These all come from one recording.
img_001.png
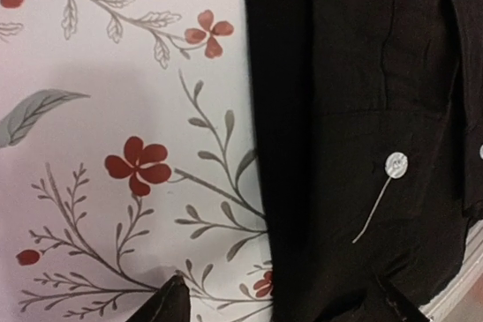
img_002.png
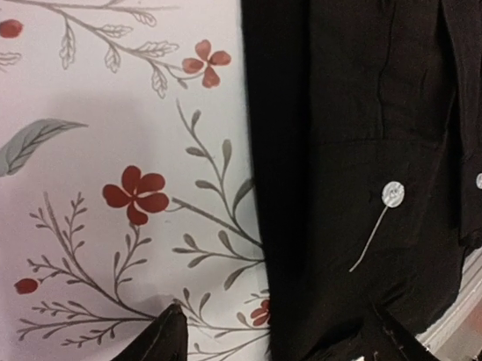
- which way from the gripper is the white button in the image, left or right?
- Right
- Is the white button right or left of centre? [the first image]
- Right
